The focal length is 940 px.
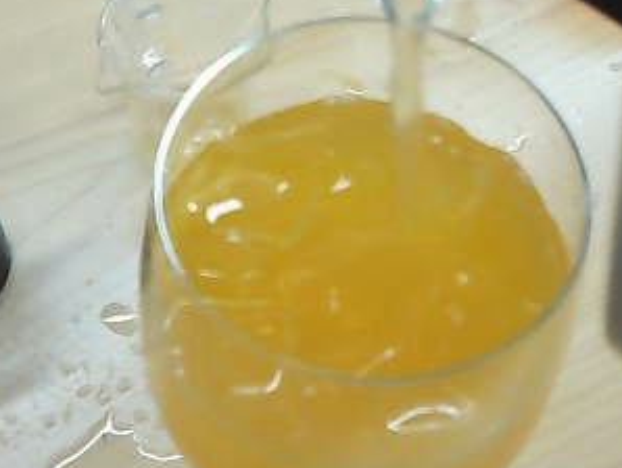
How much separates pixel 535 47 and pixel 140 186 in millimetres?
184

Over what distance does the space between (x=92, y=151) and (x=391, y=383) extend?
0.870ft

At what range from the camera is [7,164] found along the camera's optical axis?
37.7 centimetres

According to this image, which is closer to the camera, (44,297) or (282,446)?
(282,446)

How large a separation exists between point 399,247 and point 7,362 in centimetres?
21.4

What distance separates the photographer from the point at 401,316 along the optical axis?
158 millimetres

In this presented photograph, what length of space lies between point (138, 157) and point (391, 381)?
257 millimetres

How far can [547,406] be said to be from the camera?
33.3 cm

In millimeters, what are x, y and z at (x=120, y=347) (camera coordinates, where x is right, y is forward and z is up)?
(-67, 339, -40)

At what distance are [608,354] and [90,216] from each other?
0.20m

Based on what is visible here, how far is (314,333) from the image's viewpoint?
0.16 meters

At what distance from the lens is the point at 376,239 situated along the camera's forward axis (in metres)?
0.16

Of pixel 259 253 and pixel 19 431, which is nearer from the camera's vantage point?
pixel 259 253

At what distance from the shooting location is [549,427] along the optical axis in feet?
1.08

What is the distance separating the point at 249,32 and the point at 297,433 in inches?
11.54

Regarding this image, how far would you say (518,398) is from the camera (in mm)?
156

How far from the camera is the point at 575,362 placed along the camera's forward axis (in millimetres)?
342

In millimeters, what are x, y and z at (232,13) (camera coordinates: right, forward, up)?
(-35, 420, 99)

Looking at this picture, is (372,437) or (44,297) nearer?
(372,437)

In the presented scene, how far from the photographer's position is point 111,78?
1.313 feet

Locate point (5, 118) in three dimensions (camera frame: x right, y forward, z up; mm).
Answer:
(-124, 387, 47)
